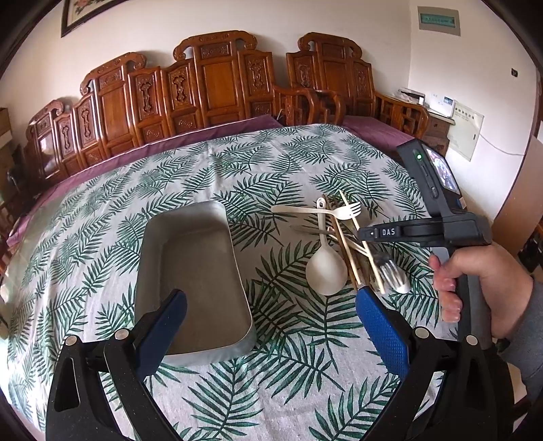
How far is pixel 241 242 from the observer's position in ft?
1.019

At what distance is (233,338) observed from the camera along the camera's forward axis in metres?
0.209

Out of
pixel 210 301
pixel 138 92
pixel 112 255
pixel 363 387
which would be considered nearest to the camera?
pixel 363 387

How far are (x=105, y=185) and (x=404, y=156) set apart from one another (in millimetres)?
718

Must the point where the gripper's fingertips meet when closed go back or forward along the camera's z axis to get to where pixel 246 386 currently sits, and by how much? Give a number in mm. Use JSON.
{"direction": "forward", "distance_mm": 38}

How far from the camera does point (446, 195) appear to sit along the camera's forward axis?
13.2 centimetres

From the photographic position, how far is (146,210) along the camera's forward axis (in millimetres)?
379

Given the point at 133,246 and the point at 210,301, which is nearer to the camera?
the point at 210,301

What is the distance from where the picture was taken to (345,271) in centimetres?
25.0

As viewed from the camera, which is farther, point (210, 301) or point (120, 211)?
point (120, 211)

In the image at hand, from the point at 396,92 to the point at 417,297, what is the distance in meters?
1.942

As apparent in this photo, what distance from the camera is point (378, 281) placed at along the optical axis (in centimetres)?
24.1

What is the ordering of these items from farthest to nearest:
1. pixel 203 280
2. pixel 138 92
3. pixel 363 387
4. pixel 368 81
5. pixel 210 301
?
pixel 368 81 > pixel 138 92 > pixel 203 280 > pixel 210 301 > pixel 363 387

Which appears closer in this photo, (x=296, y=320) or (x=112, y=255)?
(x=296, y=320)

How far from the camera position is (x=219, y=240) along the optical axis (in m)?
0.311

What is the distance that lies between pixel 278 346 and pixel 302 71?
1501 millimetres

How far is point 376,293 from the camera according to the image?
0.239 metres

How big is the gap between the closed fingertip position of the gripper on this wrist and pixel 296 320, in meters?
0.118

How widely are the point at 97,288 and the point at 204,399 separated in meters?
0.246

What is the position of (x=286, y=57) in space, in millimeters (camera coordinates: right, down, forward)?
(101, -1142, 1020)

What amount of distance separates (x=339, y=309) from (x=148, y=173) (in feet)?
1.863

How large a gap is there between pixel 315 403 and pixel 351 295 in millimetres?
140

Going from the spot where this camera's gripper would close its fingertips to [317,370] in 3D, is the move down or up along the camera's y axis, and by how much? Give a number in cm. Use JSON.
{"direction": "down", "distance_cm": 11.1}

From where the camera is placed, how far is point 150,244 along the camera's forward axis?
263mm

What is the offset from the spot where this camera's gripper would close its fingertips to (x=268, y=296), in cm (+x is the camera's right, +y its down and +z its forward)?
(-0.4, 4.6, 11.6)

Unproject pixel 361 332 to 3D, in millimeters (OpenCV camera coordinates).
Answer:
(104, 118, 205)

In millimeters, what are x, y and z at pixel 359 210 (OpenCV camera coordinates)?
(146, -34, 324)
